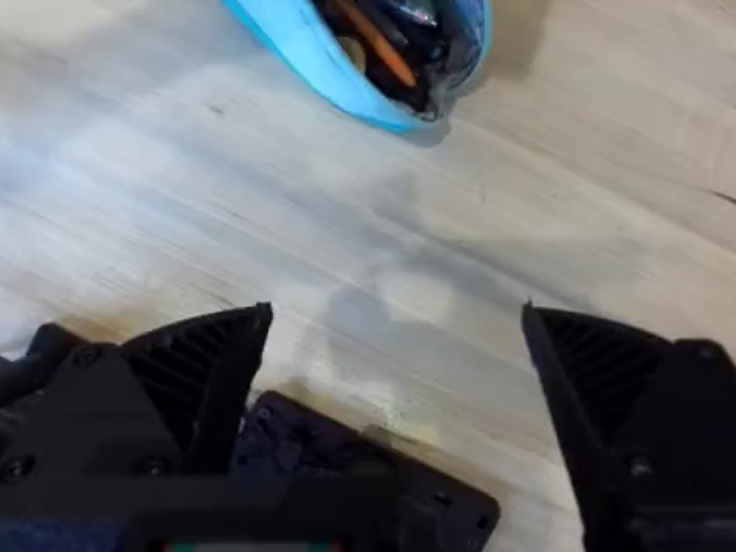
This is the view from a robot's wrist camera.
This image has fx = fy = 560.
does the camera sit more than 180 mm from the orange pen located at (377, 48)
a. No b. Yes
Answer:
b
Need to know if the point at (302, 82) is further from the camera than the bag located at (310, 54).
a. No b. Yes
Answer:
b
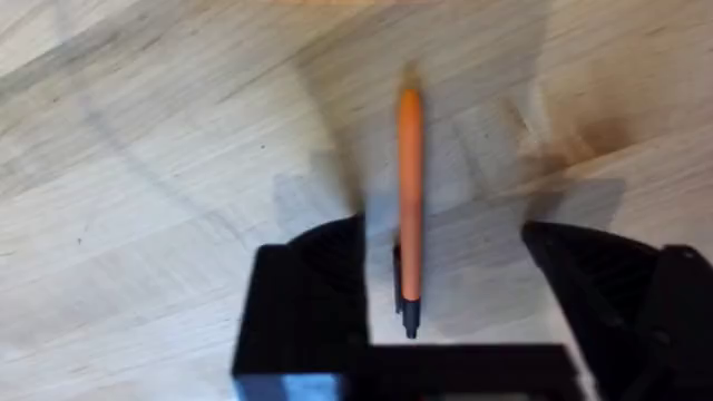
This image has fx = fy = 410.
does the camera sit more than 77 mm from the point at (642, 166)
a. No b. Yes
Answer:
b
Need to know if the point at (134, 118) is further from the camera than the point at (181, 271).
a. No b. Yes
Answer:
a
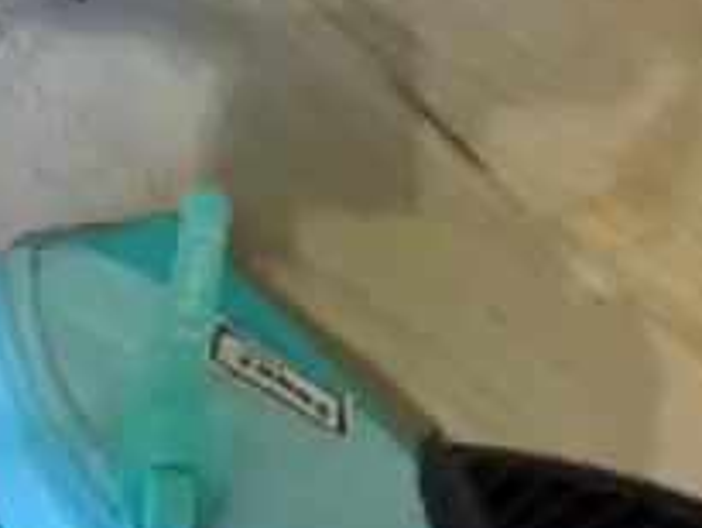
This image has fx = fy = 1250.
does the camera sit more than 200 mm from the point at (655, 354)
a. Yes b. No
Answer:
a
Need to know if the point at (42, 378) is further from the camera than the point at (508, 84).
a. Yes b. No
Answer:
b
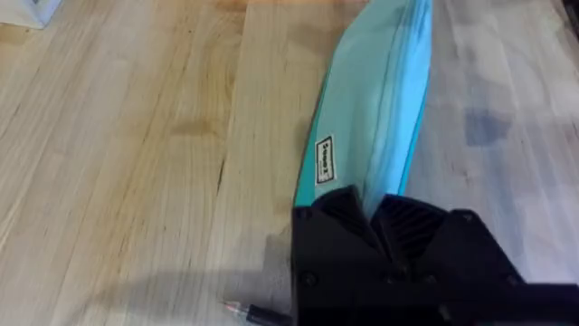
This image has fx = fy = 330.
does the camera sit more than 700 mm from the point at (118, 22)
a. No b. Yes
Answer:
a
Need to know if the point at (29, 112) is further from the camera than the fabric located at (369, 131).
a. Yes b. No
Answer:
a
